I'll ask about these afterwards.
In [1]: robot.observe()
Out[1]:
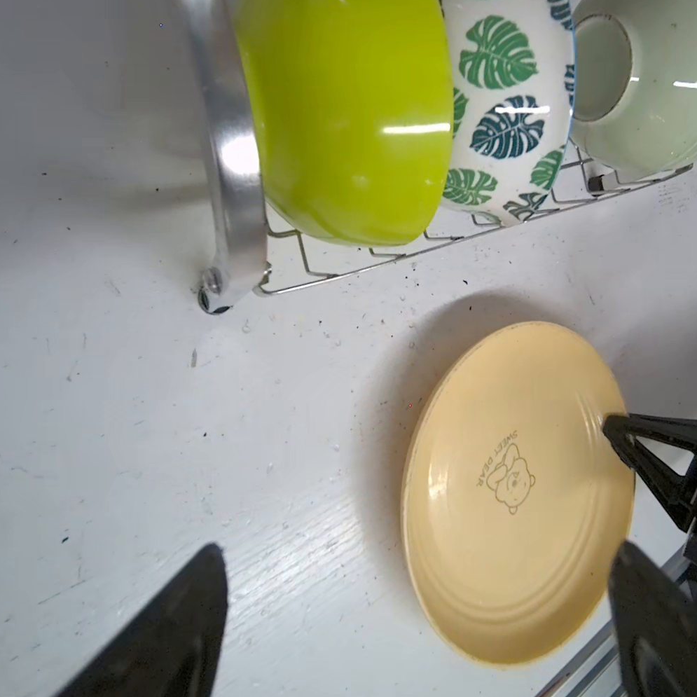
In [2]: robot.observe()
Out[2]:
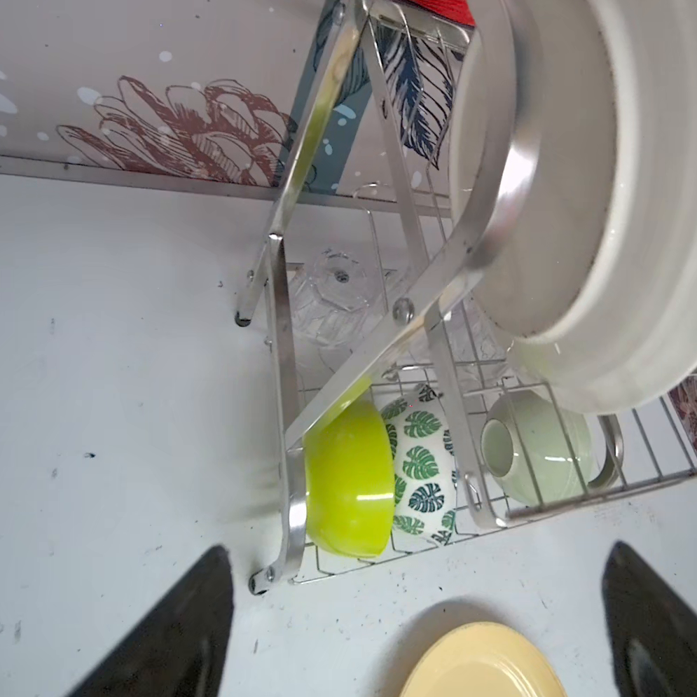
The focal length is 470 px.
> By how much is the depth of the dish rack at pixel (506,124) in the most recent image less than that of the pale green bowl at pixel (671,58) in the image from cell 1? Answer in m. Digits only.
0.100
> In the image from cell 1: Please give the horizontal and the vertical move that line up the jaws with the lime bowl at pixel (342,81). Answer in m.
left by 0.020; up by 0.078
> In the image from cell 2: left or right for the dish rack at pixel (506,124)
right
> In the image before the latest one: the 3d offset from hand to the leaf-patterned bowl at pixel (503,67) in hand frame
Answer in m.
right by 0.032; up by 0.080; forward by 0.118
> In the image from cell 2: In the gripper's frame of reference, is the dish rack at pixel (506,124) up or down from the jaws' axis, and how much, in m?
up by 0.068
